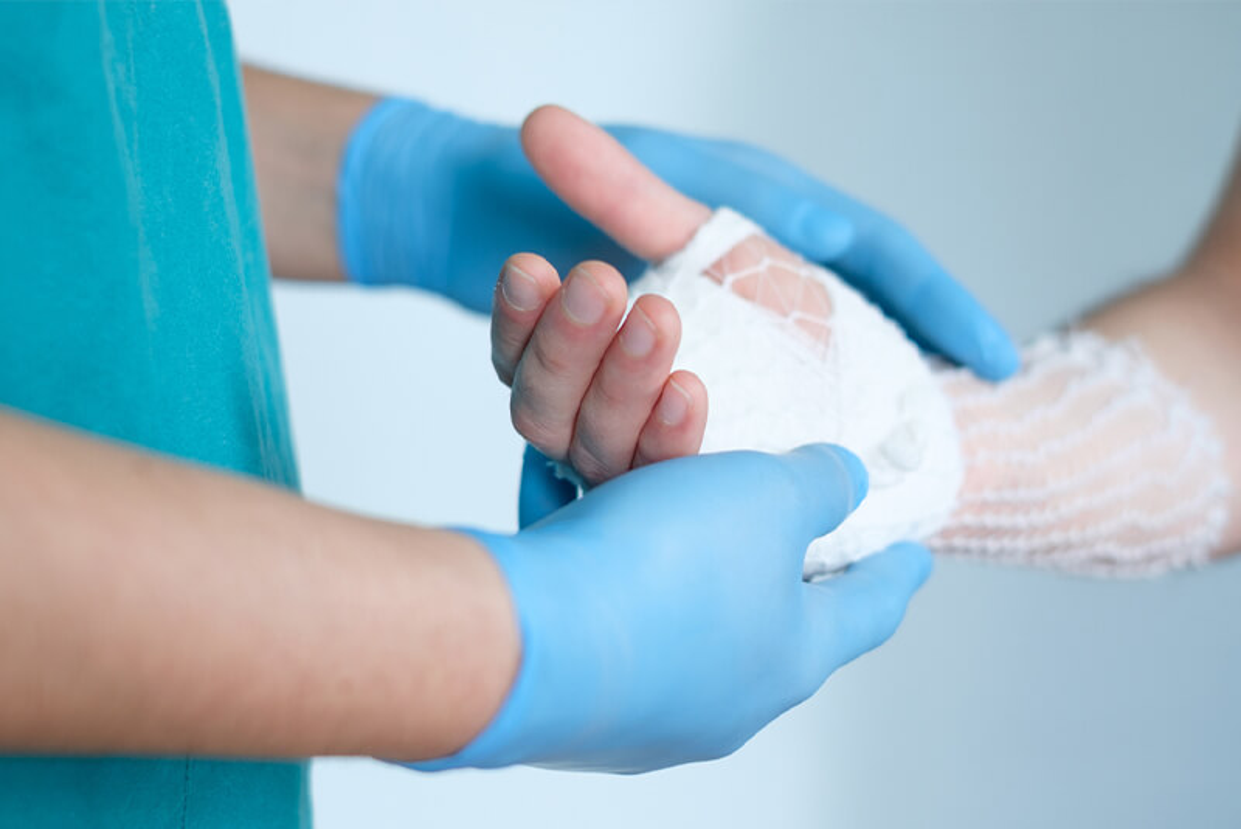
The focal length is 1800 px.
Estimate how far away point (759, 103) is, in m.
0.726
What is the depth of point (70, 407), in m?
0.347
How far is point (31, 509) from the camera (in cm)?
28.1
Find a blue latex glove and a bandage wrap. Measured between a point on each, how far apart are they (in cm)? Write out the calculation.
Blue latex glove: pixel (501, 211), depth ≈ 52.5 cm
Bandage wrap: pixel (943, 424), depth ≈ 47.8 cm
Difference across the image ≈ 13.5 cm
Depth difference = 52.5 - 47.8 = 4.7 cm
Distance = sqrt(difference across the image^2 + depth difference^2) = sqrt(13.5^2 + 4.7^2) = 14.3 cm
